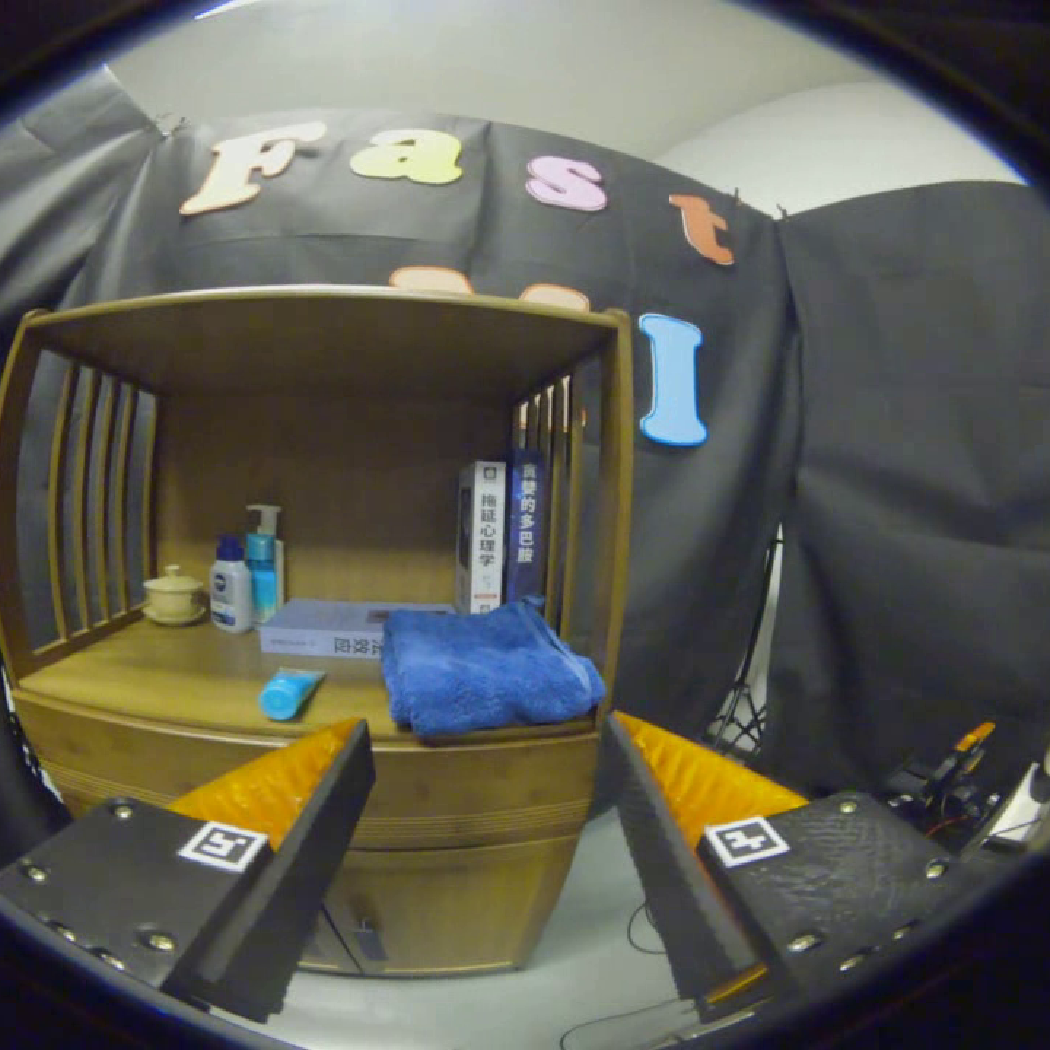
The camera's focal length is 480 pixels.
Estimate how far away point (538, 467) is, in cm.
52.1
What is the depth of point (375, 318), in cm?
36.4
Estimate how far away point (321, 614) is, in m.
0.569
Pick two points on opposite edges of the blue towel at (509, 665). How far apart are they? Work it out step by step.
Physical size ≈ 16.2 cm
Edge pixels: (384, 676), (588, 659)
Size in pixels = √((588 - 384)² + (676 - 659)²) = 205 px
